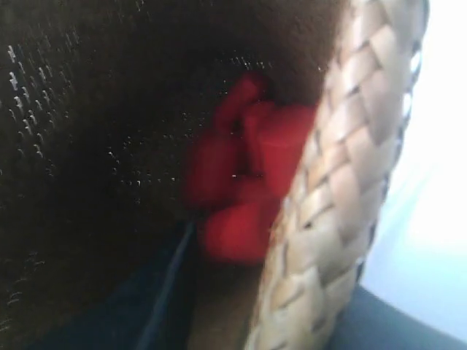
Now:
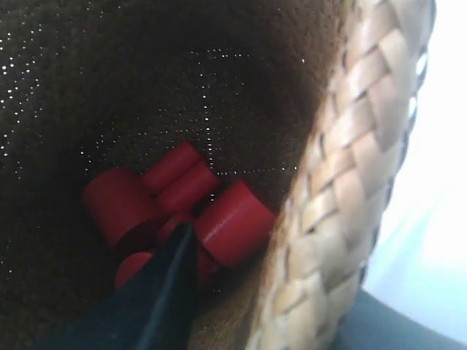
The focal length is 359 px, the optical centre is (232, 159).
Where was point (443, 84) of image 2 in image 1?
[423, 98]
